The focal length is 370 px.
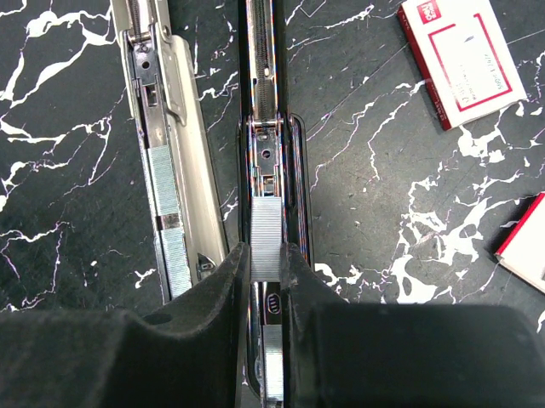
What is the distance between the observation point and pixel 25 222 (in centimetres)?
22.4

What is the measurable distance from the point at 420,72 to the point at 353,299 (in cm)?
12.6

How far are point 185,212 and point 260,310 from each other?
62mm

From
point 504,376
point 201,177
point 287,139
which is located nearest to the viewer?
point 504,376

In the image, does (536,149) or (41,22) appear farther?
(41,22)

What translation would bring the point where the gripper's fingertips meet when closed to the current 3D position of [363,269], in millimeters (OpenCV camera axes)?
(52, 16, 48)

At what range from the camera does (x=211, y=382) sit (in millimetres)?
62

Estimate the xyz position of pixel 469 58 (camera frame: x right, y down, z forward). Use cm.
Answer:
(9.8, -7.2, 17.9)

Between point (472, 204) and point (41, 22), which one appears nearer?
point (472, 204)

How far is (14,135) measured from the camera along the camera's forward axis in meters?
0.22

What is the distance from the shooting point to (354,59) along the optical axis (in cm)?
19.7

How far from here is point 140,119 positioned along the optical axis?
18.4cm

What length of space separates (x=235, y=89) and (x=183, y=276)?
10.5 cm

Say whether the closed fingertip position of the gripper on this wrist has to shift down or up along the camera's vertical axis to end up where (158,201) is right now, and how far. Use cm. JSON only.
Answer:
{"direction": "up", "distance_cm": 2.0}

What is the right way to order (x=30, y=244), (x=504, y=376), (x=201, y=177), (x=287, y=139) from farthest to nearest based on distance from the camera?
(x=30, y=244)
(x=201, y=177)
(x=287, y=139)
(x=504, y=376)

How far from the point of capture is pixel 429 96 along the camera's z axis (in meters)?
0.19

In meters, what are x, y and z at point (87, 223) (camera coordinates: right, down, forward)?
(-0.108, 0.012, 0.218)

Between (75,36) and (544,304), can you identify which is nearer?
(544,304)

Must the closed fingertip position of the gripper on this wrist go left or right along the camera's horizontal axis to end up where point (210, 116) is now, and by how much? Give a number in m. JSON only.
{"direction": "left", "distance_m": 0.032}

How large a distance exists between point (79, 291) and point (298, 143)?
155 mm

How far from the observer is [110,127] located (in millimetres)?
216

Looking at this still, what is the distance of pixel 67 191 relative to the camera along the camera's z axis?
0.721ft

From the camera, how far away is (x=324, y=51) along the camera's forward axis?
0.20 m

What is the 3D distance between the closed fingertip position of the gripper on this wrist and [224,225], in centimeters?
6.4

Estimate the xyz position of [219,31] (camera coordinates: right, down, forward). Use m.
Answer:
(-0.030, -0.096, 0.207)

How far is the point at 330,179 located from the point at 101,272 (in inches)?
5.61

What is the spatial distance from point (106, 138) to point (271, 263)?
0.13m
